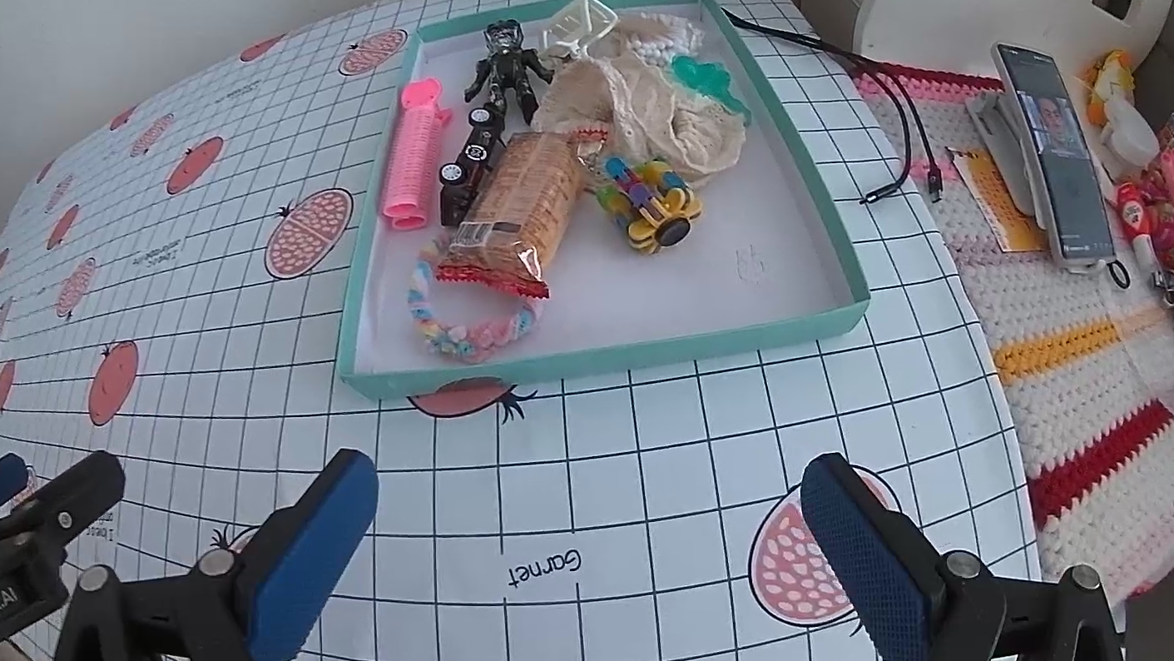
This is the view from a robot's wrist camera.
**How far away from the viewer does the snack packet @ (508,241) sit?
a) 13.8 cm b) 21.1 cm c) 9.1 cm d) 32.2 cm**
b)

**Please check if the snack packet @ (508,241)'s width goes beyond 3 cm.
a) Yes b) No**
a)

